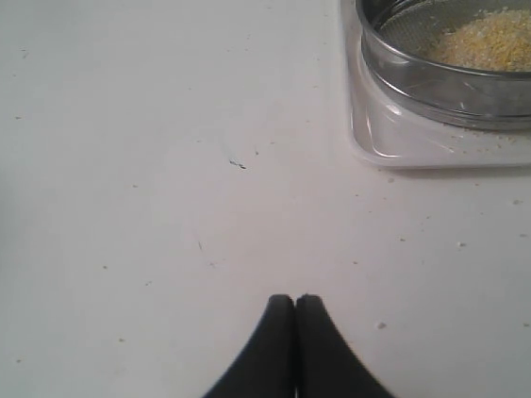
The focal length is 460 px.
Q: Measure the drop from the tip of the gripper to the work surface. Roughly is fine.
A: 103 mm
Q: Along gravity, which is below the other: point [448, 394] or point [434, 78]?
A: Point [448, 394]
